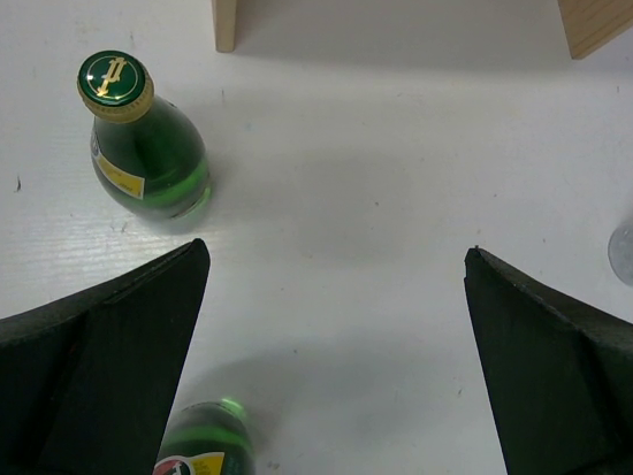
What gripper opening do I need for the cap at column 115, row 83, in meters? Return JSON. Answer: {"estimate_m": 0.027}
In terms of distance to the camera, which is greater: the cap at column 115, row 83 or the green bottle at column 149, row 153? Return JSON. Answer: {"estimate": "green bottle"}
